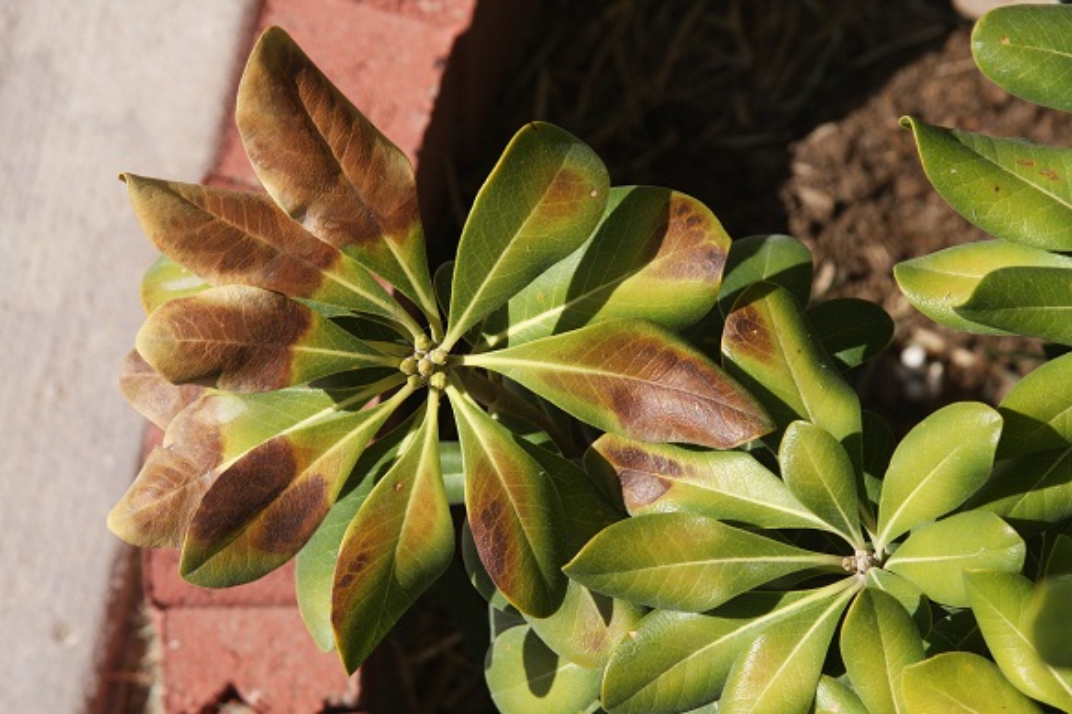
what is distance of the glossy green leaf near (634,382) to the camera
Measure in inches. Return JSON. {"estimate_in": 23.0}
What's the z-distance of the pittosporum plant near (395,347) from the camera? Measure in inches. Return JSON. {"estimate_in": 24.5}
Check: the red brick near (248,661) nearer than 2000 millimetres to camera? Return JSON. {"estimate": true}
